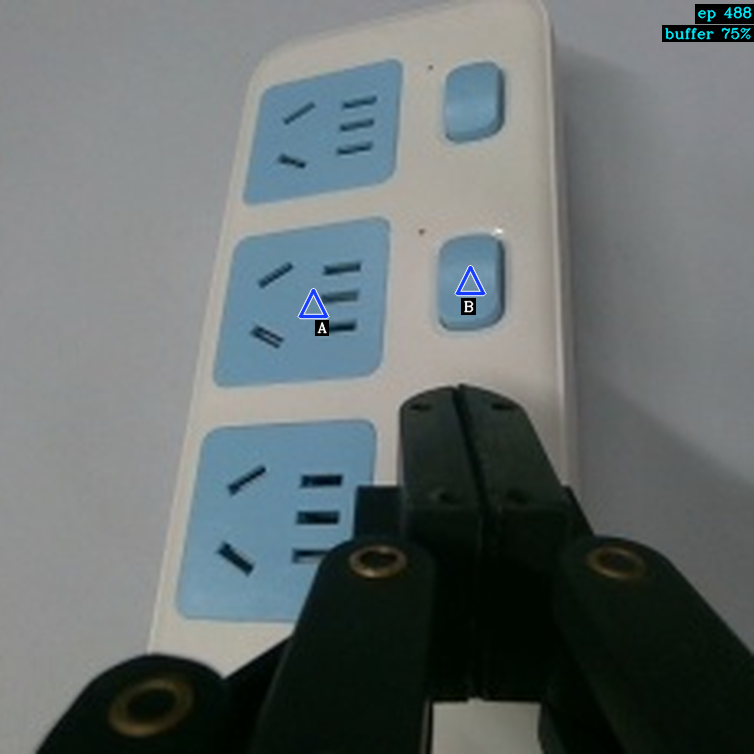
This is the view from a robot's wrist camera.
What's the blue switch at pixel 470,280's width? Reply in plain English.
1.2 centimetres or so.

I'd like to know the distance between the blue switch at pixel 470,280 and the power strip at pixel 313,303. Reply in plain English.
Just about 3.1 centimetres.

